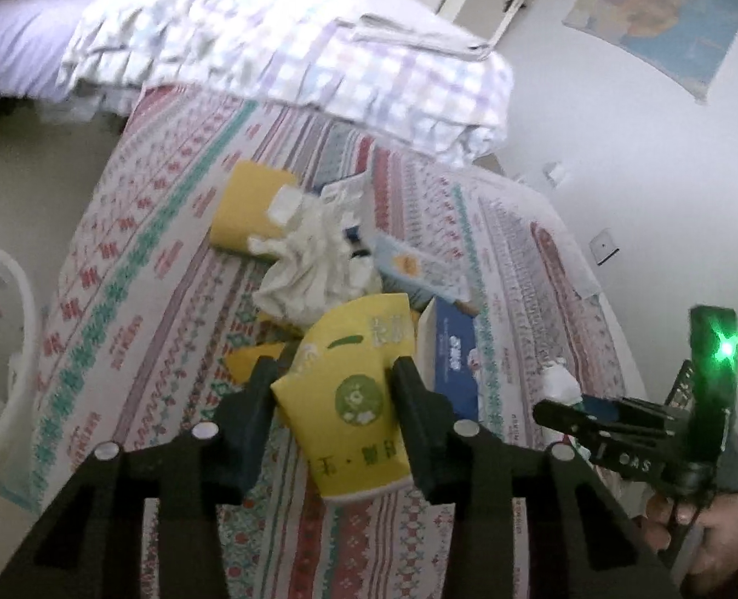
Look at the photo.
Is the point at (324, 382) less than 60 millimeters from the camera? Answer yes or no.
no
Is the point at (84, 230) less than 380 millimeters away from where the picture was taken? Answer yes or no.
yes
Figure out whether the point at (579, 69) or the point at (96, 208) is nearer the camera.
the point at (96, 208)
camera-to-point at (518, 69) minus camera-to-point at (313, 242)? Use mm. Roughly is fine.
approximately 1182 millimeters
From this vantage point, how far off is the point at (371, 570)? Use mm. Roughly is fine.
approximately 156 millimeters
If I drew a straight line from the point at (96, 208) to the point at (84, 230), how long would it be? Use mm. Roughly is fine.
approximately 25 millimeters
